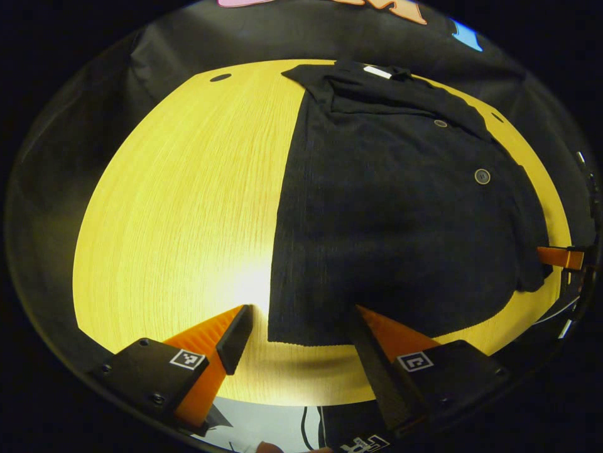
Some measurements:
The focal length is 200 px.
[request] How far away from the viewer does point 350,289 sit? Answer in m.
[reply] Approximately 0.138 m.
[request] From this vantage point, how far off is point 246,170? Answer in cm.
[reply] 18.5 cm, roughly.
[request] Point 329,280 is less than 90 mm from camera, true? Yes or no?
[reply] no
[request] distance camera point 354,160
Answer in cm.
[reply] It's about 18.0 cm away.
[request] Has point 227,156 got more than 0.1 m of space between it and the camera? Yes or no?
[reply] yes
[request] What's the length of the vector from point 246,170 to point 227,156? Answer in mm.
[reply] The distance is about 36 mm.
